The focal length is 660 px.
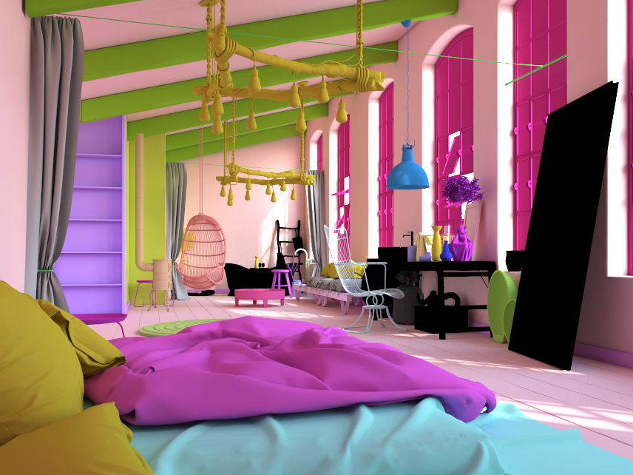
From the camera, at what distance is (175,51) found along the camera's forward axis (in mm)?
7165

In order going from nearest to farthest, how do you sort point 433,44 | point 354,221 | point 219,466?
point 219,466
point 433,44
point 354,221

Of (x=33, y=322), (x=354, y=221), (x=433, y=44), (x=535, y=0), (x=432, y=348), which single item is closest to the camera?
(x=33, y=322)

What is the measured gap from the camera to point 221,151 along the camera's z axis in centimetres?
1536

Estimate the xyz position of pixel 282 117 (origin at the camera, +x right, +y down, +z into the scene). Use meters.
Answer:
(-0.71, -2.47, 13.63)

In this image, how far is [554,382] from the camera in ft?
14.5

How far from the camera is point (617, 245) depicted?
5.30 meters

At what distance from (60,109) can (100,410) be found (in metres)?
3.70

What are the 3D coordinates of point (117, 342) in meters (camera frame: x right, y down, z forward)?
(-1.09, 0.57, 3.62)

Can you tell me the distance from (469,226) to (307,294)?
6.82 meters

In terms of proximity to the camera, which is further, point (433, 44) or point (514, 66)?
point (433, 44)

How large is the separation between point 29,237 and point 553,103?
16.0 feet

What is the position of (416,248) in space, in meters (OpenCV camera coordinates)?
(1.24, 0.13, 8.08)

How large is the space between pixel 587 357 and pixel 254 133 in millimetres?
11306

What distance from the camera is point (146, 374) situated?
8.07 ft

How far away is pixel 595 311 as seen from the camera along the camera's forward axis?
5401 mm

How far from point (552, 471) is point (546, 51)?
504cm

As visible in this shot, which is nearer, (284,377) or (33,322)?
(33,322)

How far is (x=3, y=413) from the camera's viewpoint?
2.13m

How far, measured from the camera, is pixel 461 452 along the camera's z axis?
237 centimetres

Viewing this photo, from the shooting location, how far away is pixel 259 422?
2.48m

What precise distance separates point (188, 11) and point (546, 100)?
12.0 feet

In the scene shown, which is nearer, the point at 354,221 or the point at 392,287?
the point at 392,287
